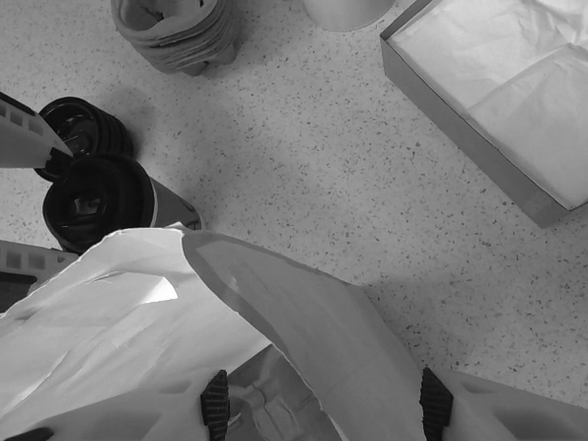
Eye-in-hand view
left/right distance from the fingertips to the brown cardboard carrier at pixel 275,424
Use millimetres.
Left by 34 millimetres.
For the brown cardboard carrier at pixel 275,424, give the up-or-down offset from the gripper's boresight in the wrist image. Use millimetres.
Down by 194 millimetres.
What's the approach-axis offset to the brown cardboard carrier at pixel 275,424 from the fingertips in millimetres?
Approx. 141 millimetres.
